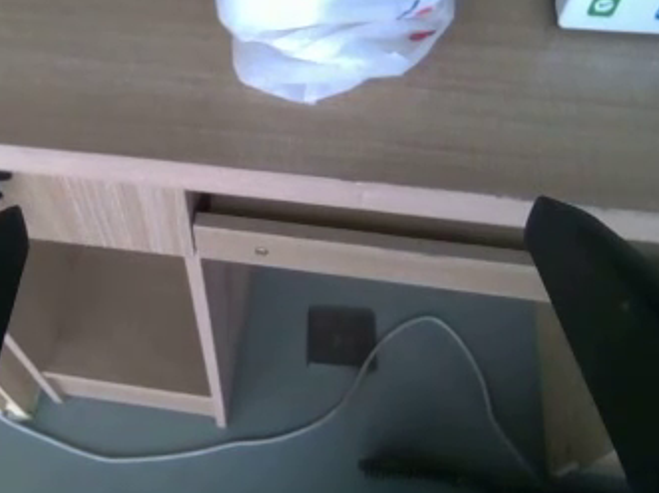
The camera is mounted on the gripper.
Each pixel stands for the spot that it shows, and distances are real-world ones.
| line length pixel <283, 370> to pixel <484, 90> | 26.1 inches |
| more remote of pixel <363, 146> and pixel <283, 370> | pixel <283, 370> |
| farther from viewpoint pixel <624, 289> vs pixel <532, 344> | pixel <532, 344> |
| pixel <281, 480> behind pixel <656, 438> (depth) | 33.1 inches |
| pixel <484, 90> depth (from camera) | 18.2 inches |
